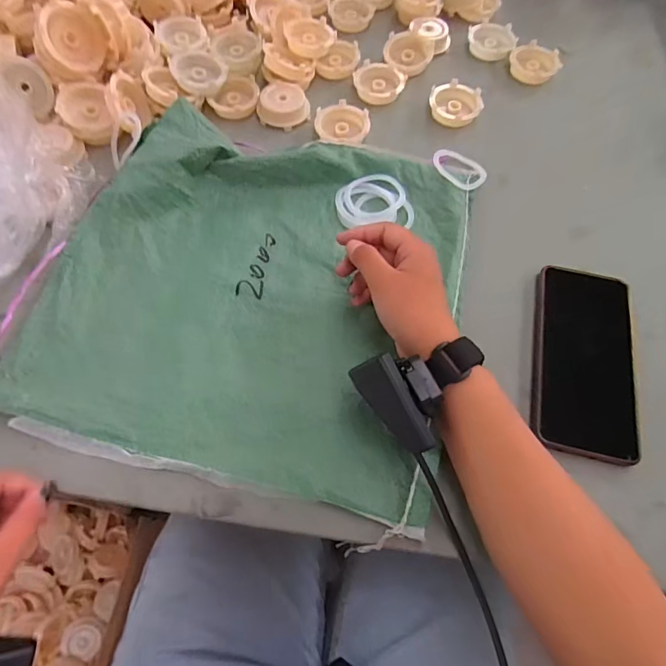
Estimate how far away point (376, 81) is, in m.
0.495
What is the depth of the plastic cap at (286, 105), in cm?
47.7
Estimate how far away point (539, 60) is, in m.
0.522
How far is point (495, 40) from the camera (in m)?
0.539
